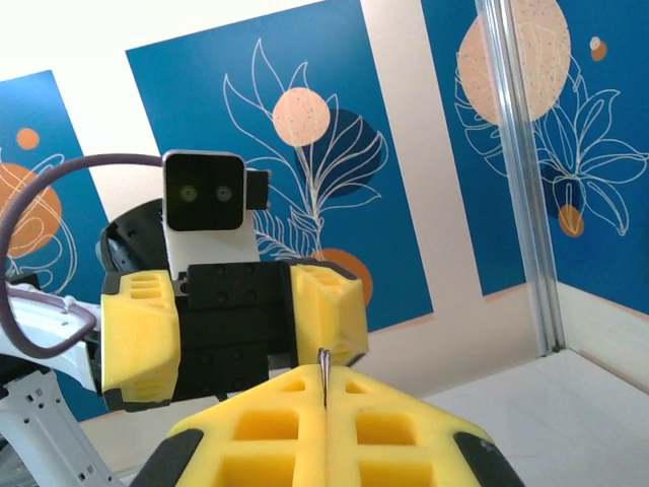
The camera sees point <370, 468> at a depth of 58 mm.
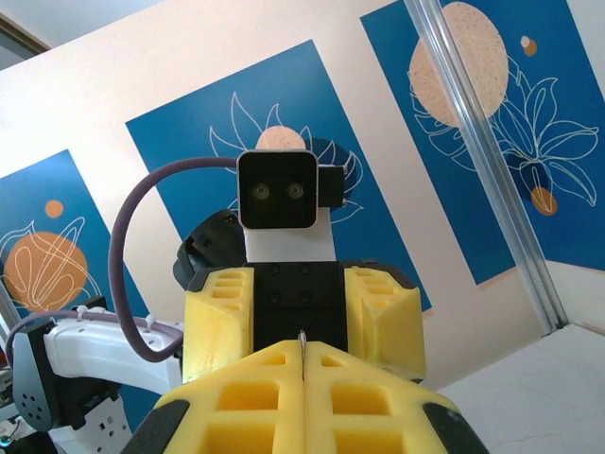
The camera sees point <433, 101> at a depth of 773 mm.
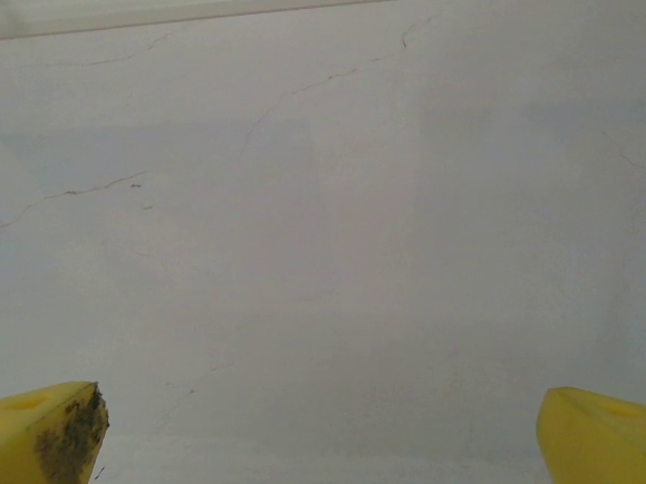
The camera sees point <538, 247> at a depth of 200 mm.
